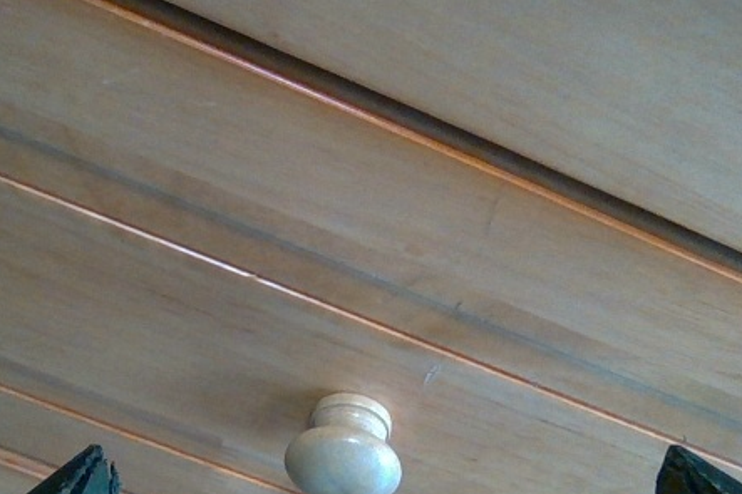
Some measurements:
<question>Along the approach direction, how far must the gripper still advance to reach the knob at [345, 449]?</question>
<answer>about 1.2 in</answer>
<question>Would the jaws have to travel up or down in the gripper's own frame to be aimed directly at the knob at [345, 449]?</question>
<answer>down</answer>
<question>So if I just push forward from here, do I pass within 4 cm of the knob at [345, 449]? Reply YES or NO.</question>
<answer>YES</answer>
